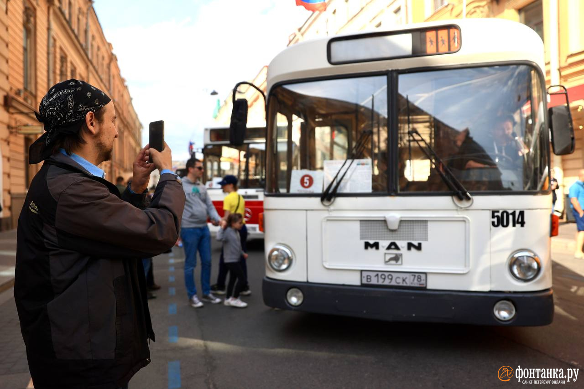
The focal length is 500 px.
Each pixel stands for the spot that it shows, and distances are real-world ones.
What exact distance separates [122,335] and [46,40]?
22.8 metres

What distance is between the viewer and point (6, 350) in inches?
178

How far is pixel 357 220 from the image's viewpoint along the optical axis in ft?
14.1

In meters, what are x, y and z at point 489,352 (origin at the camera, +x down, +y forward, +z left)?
(1.34, 4.23, -1.68)

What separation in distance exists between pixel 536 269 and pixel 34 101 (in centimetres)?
1960

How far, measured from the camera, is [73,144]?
68.3 inches

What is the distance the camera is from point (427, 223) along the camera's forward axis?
411 cm

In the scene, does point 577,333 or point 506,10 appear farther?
point 506,10

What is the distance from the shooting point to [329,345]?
4488 millimetres

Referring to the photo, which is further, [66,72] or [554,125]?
[66,72]

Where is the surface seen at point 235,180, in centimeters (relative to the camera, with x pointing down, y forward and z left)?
(-20, 740, 84)

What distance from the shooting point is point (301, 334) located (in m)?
4.85

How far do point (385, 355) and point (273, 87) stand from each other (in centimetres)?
261

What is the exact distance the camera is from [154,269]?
934 cm

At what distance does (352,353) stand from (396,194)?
4.64 feet

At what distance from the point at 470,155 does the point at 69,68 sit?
27198 millimetres

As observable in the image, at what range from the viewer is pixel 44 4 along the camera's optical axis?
20.9 meters

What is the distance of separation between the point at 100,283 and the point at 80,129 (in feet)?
1.75

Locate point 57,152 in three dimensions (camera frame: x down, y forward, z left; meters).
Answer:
(-0.14, 1.72, 0.81)

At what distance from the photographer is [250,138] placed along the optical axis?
11453 mm

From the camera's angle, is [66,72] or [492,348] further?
[66,72]

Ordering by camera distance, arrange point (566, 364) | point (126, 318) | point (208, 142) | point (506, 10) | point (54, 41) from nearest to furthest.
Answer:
point (126, 318)
point (566, 364)
point (208, 142)
point (506, 10)
point (54, 41)

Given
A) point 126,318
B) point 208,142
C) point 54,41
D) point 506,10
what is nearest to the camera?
point 126,318
